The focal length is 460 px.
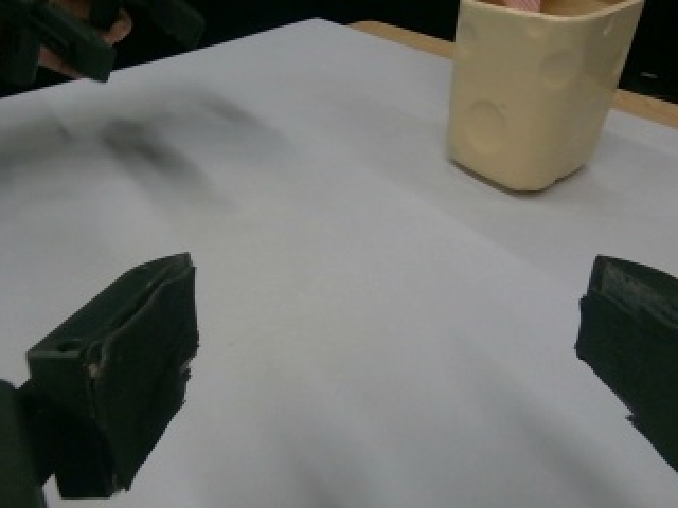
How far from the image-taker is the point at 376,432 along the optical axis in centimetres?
18.5

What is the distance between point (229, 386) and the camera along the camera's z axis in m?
0.205

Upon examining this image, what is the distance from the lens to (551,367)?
0.202 meters

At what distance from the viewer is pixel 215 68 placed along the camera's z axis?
52.0cm

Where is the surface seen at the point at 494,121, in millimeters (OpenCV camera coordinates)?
(95, -81, 281)

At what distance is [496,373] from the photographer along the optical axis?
202mm

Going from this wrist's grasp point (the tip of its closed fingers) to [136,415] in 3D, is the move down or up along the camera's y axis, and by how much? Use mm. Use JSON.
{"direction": "down", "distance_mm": 19}

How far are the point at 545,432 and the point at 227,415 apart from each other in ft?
0.423

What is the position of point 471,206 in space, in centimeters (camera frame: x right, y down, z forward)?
(8.5, -3.1, 29.6)

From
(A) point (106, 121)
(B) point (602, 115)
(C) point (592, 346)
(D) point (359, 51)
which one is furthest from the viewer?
(D) point (359, 51)

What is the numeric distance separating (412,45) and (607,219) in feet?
1.271

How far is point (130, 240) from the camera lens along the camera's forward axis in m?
0.290

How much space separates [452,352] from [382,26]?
1.878 ft

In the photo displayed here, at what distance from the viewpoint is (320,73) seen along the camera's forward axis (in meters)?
0.491

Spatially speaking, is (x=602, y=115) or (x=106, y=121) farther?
(x=106, y=121)

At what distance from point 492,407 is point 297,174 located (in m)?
0.213

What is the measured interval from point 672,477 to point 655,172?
0.224 meters

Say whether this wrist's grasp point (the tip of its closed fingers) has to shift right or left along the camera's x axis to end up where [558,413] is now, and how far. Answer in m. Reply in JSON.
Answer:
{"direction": "right", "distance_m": 0.080}

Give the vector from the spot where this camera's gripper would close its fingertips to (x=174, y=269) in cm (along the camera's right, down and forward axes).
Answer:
(-3.9, -0.3, -2.8)

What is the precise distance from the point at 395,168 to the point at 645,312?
0.270 m

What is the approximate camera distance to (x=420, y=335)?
0.723 feet

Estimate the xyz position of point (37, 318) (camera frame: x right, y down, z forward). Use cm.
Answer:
(-16.0, 3.4, 24.3)

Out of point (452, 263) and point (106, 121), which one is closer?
point (452, 263)

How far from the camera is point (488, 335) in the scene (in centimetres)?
21.7

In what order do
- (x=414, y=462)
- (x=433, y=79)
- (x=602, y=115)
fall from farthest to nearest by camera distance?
(x=433, y=79), (x=602, y=115), (x=414, y=462)

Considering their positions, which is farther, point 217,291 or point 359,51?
point 359,51

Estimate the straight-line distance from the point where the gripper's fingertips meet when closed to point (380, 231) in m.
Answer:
0.171
